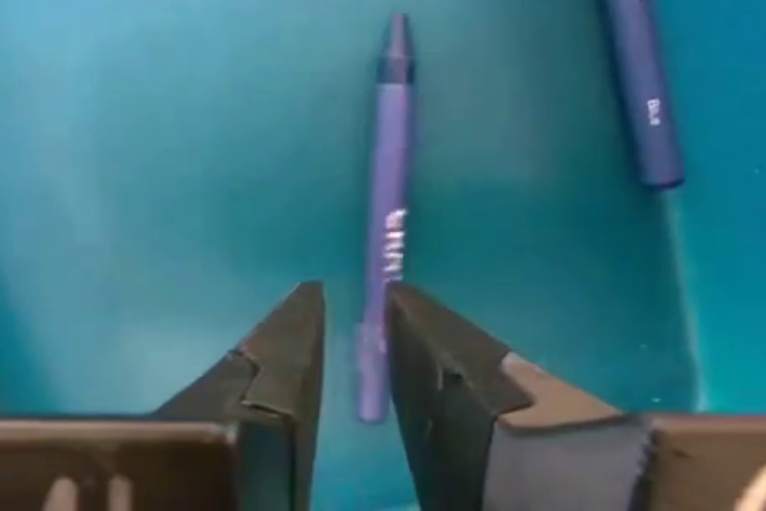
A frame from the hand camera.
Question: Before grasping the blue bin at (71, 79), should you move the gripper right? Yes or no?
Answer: No

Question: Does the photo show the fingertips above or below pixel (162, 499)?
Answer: Above

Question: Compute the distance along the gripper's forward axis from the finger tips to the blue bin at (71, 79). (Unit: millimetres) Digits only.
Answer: 23

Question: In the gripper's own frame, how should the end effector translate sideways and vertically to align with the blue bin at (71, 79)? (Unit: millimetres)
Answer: left 62 and up 42

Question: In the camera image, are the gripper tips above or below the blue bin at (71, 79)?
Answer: Below

